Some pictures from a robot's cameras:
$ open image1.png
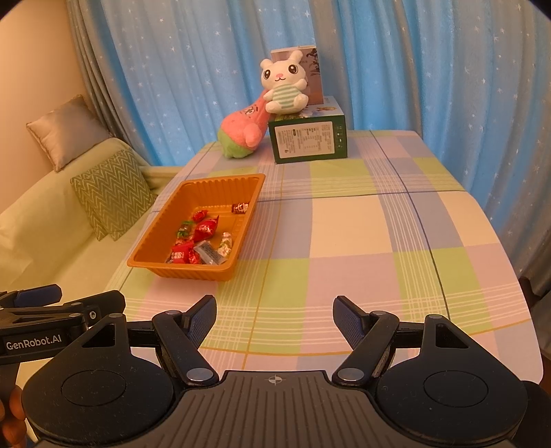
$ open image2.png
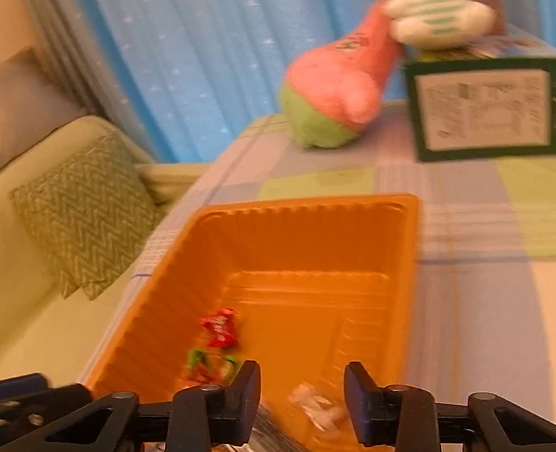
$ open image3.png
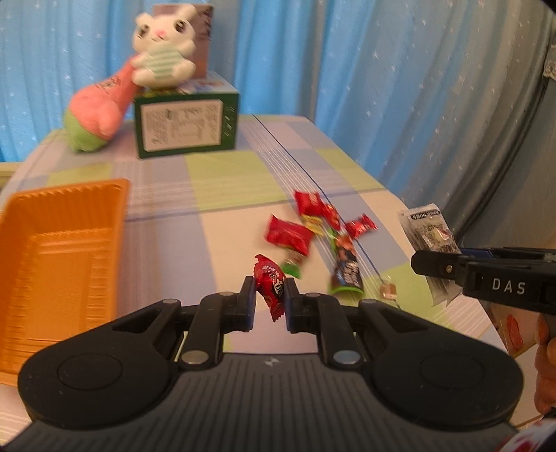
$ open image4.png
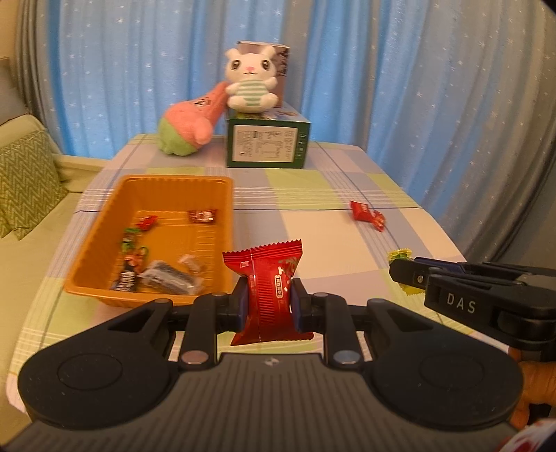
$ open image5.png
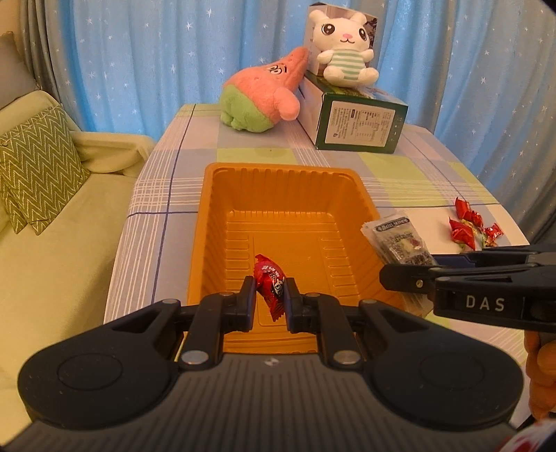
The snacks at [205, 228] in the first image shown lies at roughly 0.501 m from the camera.
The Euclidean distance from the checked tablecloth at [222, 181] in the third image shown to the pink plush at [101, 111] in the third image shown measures 0.303 m.
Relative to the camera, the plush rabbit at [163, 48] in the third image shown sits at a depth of 0.375 m.
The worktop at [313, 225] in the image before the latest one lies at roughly 0.496 m from the camera.
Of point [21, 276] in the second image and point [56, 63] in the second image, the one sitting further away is point [56, 63] in the second image.
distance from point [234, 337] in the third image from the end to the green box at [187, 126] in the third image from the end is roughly 0.389 m
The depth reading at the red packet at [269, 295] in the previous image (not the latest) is 0.140 m.
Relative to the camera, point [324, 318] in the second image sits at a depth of 0.318 m.
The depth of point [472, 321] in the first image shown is 0.286 m.
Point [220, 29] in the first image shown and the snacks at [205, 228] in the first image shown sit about 0.865 m from each other.
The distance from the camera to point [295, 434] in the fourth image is 0.036 m.
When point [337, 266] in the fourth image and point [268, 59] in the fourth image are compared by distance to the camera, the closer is point [337, 266] in the fourth image.
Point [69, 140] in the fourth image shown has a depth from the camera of 1.059 m.
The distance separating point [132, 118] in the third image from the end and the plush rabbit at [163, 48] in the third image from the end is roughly 0.275 m.
